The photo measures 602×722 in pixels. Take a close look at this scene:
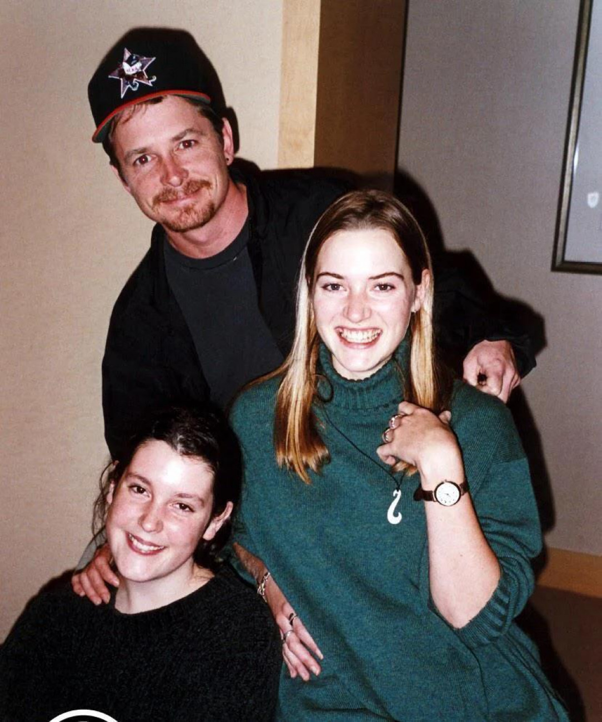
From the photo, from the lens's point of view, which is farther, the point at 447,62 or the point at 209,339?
the point at 447,62

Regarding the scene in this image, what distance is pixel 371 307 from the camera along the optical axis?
139cm

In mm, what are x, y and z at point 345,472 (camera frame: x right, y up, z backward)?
(76, -191, -1451)

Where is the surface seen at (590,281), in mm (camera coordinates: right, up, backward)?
(1021, 280, -2992)

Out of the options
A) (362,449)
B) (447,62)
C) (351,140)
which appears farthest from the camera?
(447,62)

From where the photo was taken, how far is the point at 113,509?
1.48m

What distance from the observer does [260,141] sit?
200cm

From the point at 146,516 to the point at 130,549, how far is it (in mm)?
63

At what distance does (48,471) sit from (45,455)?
0.16 ft

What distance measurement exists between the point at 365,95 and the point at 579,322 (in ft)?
4.04

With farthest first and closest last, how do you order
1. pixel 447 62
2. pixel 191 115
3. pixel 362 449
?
pixel 447 62 > pixel 191 115 > pixel 362 449

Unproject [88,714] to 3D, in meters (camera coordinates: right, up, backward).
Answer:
(-0.35, -0.58, -1.38)

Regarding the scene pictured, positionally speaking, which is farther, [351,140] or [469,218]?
[469,218]

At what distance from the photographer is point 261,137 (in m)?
2.00

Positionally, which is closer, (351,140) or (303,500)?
(303,500)

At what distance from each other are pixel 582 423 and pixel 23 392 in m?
1.93

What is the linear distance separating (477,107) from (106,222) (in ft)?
4.88

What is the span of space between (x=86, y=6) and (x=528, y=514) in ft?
5.30

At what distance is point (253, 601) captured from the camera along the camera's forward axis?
4.84 ft

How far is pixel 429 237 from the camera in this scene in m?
3.12

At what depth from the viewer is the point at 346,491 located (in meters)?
1.44

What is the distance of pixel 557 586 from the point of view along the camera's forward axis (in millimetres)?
3230

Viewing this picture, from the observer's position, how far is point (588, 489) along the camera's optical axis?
3117mm
